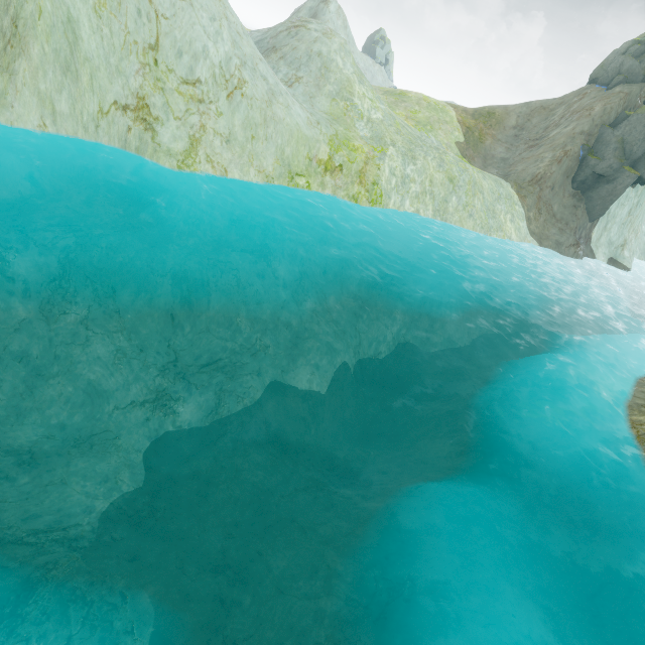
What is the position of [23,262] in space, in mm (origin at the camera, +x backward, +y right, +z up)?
(-12461, -11546, 2317)

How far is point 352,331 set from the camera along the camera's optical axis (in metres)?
20.4

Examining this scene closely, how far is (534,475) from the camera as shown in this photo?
41.1 ft

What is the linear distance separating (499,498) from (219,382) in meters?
11.8

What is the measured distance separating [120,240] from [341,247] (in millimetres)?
12144

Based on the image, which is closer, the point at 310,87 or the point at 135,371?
the point at 135,371

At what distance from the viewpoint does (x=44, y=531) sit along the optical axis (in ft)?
29.7

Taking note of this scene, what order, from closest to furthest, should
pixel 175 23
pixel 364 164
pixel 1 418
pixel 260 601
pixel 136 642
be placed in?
pixel 136 642 < pixel 260 601 < pixel 1 418 < pixel 175 23 < pixel 364 164

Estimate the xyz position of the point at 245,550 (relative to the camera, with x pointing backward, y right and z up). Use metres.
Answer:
(-11.26, -2.69, -7.97)

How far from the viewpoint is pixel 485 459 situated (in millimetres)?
13898

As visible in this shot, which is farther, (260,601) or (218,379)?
(218,379)

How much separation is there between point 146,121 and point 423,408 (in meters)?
21.2

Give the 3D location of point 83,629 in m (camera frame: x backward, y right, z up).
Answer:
(-6.50, -4.82, -6.18)

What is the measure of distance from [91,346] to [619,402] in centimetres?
2246

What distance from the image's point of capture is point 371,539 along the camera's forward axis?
33.6ft

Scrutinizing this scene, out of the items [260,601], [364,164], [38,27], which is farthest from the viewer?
[364,164]

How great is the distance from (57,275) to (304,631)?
49.5 ft

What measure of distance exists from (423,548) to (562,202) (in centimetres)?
3747

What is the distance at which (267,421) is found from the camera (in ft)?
48.4

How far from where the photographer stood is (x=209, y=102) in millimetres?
17016

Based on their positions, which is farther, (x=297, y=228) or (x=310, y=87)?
(x=310, y=87)

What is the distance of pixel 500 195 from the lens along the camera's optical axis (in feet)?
98.1

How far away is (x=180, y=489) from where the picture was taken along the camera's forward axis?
41.4 feet
